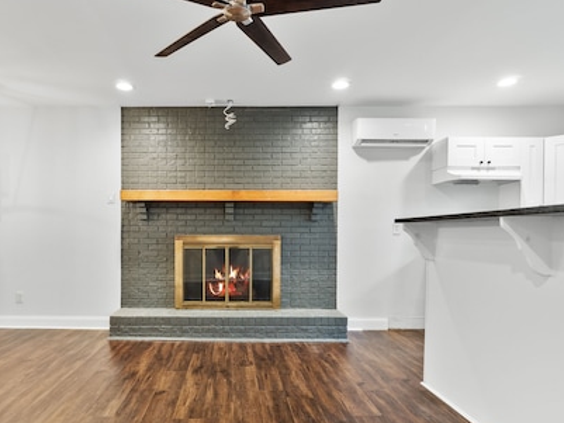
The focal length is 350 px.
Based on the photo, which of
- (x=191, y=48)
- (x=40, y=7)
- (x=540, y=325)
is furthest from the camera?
(x=191, y=48)

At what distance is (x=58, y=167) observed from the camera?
13.0 feet

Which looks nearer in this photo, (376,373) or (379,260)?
(376,373)

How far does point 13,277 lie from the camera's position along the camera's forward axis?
3.75 meters

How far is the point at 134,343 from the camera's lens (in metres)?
3.37

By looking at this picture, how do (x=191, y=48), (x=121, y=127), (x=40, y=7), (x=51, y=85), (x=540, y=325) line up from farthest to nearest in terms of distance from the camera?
(x=121, y=127)
(x=51, y=85)
(x=191, y=48)
(x=40, y=7)
(x=540, y=325)

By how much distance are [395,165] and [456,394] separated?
276 cm

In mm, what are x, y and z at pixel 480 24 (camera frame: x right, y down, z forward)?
(1375, -1315, 2871)

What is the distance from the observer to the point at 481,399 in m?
2.13

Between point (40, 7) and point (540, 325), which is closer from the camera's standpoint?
point (540, 325)

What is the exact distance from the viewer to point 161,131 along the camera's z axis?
4.16 meters

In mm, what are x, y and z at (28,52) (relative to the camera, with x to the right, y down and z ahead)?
(-2118, -1318, 2770)

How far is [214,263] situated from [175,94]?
6.44 feet

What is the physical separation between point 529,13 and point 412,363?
2.74 m

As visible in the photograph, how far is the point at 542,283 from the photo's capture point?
5.94 feet

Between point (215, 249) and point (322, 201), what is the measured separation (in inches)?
54.0

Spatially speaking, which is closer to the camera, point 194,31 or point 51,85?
point 194,31

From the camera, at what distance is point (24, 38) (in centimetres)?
256

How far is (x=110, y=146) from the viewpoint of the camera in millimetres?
4065

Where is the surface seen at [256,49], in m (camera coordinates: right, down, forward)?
(-0.23, -1.29, 2.95)

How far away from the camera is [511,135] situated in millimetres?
4734

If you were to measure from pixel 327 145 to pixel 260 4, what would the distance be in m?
2.72

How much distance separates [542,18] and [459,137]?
1616 millimetres
